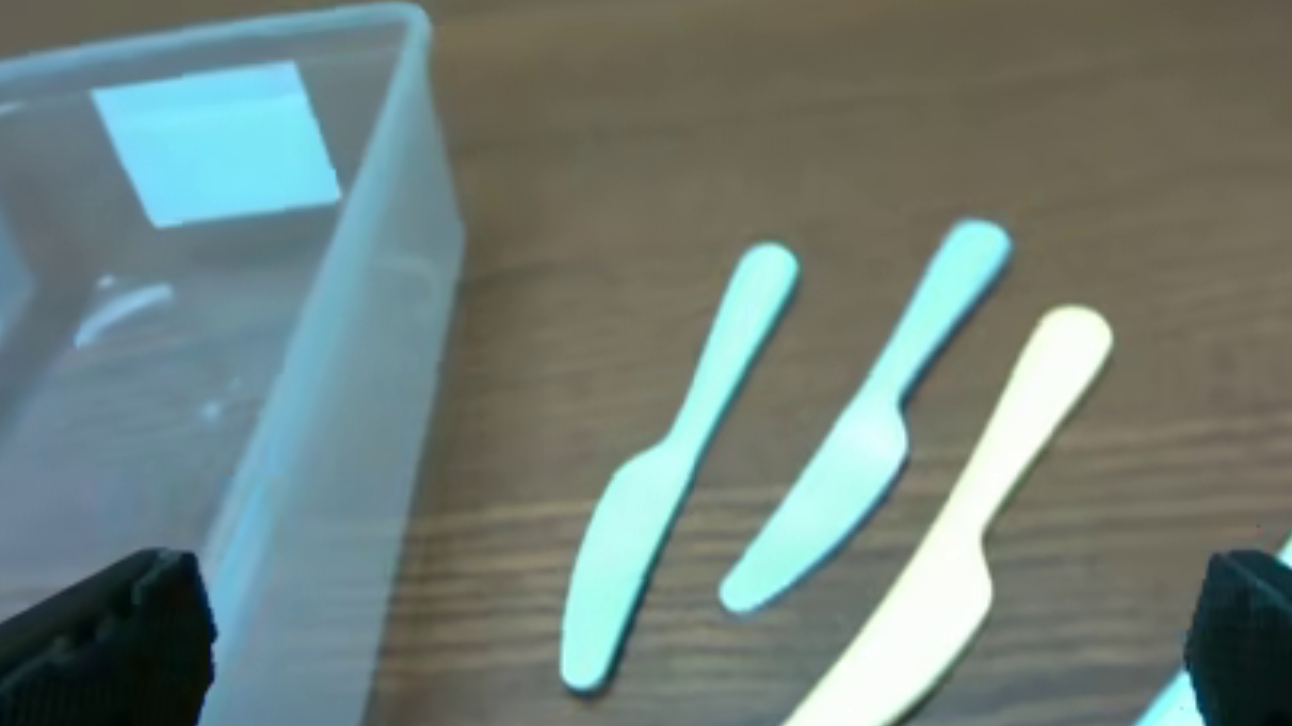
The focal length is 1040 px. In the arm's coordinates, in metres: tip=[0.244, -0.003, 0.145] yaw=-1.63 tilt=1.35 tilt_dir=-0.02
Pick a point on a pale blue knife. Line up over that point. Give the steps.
Pale blue knife: pixel (855, 468)
Spot straight below the gripper: below the image
Offset right in the image ~ 0.027 m
Offset up in the image ~ 0.144 m
Image right, in the arm's axes = (cos(yaw), sin(yaw)) = (cos(-1.63), sin(-1.63)) = (-0.059, -0.998)
Image up, in the arm's axes = (-sin(yaw), cos(yaw)) = (0.998, -0.059)
Move = offset right * image right + offset up * image up = 0.027 * (-0.059, -0.998) + 0.144 * (0.998, -0.059) = (0.142, -0.035) m
Target = tip + move = (0.244, -0.003) + (0.142, -0.035) = (0.386, -0.038) m
Distance to move = sqrt(0.142**2 + (-0.035)**2) = 0.146 m
Lined up before the move (within 0.02 m)? 0.146 >= 0.02, so no
